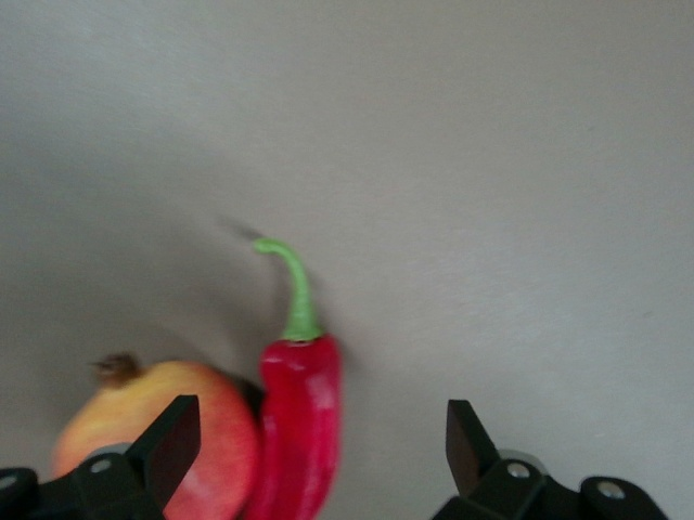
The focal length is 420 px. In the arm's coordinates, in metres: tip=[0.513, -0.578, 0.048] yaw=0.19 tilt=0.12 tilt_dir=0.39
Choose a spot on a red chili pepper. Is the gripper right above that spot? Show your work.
Red chili pepper: pixel (297, 423)
Spot straight below the gripper: (322, 409)
Error right in the picture ≈ -0.011 m
Error up in the picture ≈ -0.004 m
Picture right, in the arm's axes = (cos(yaw), sin(yaw)) = (cos(0.19), sin(0.19)) = (0.982, 0.189)
Picture up, in the arm's axes = (-sin(yaw), cos(yaw)) = (-0.189, 0.982)
Move = error right × picture right + error up × picture up = -0.011 × (0.982, 0.189) + (-0.004) × (-0.189, 0.982) = (-0.010, -0.006) m
Goal = tip + move = (0.513, -0.578) + (-0.010, -0.006) = (0.503, -0.584) m
Distance to move = √((-0.010)² + (-0.006)²) = 0.012 m
Lined up (within 0.02 m)? 0.012 < 0.02, so yes
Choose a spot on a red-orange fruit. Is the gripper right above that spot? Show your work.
Red-orange fruit: pixel (221, 446)
Spot straight below the gripper: (322, 409)
Error right in the picture ≈ -0.039 m
Error up in the picture ≈ -0.005 m
Picture right, in the arm's axes = (cos(yaw), sin(yaw)) = (cos(0.19), sin(0.19)) = (0.982, 0.189)
Picture up, in the arm's axes = (-sin(yaw), cos(yaw)) = (-0.189, 0.982)
Move = error right × picture right + error up × picture up = -0.039 × (0.982, 0.189) + (-0.005) × (-0.189, 0.982) = (-0.037, -0.012) m
Goal = tip + move = (0.513, -0.578) + (-0.037, -0.012) = (0.476, -0.590) m
Distance to move = √((-0.037)² + (-0.012)²) = 0.039 m
Lined up (within 0.02 m)? 0.039 ≥ 0.02, so no
